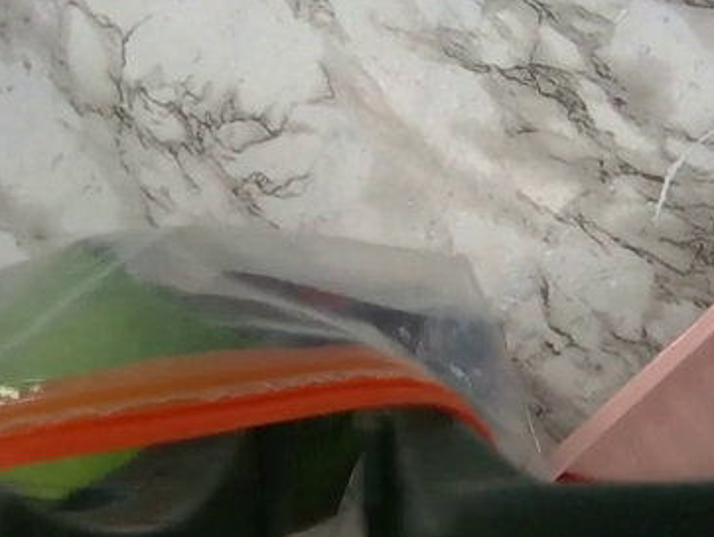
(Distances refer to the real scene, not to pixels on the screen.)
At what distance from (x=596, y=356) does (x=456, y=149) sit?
9.6cm

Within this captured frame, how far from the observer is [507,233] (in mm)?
300

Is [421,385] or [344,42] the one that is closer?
[421,385]

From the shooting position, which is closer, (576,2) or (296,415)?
(296,415)

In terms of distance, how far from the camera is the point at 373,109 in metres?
0.322

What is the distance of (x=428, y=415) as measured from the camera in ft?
0.329

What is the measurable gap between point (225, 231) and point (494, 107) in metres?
0.124

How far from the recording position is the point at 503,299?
298 mm

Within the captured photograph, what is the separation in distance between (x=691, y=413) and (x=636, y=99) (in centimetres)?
11.7

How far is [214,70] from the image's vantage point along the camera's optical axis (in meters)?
0.347

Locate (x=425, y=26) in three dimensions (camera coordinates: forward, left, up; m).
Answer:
(0.318, -0.028, 0.100)

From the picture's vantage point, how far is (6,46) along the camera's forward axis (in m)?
0.384

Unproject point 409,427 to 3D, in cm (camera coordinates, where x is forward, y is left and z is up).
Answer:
(9.6, -0.6, -1.9)

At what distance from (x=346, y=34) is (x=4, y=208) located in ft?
0.609

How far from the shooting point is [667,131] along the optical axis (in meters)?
0.286

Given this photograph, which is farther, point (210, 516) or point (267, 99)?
point (267, 99)

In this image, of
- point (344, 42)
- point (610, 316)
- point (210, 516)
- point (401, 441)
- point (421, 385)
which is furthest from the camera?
point (344, 42)

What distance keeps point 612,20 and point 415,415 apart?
244mm

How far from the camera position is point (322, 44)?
33.2 cm

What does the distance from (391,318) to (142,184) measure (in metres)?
0.134

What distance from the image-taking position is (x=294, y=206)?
328 mm

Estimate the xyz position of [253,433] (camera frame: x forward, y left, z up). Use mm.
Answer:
(96, 13, -20)

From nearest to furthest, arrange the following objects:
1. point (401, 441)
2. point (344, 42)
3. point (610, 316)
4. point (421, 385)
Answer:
point (401, 441) → point (421, 385) → point (610, 316) → point (344, 42)
